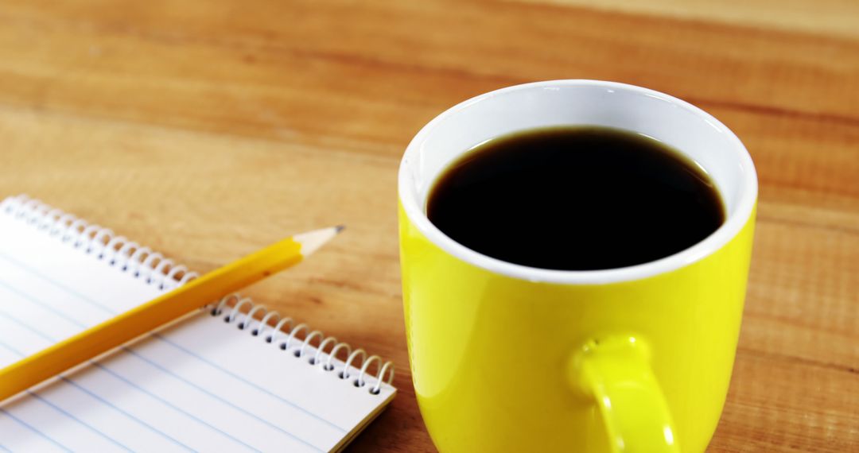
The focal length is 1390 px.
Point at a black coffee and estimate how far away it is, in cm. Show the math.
Pixel: (577, 199)
Edges: (429, 196), (721, 202)
Apparent span = sqrt((721 - 429)**2 + (202 - 196)**2) = 292 px
Real span ~ 7.5 cm
Distance from the camera = focal length * real span / apparent span = 1390 * 7.5 / 292 = 35.7 cm
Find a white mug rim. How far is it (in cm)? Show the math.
Pixel: (583, 274)
Edges: (400, 200), (753, 205)
Apparent span = sqrt((753 - 400)**2 + (205 - 200)**2) = 353 px
Real span ~ 8.0 cm
Distance from the camera = focal length * real span / apparent span = 1390 * 8.0 / 353 = 31.5 cm
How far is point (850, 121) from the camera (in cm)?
53.8
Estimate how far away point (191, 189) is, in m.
0.510
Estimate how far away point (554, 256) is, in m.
0.340
